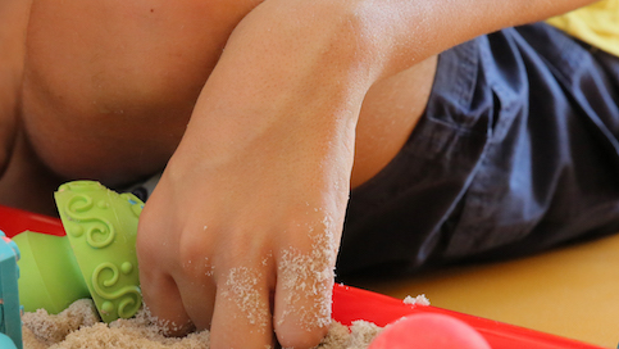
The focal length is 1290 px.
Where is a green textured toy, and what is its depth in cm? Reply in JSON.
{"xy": [85, 254], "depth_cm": 42.1}
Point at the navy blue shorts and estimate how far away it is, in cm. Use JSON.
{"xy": [519, 154], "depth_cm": 50.5}
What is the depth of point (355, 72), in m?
0.374
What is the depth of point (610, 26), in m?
0.558
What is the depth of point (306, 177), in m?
0.361
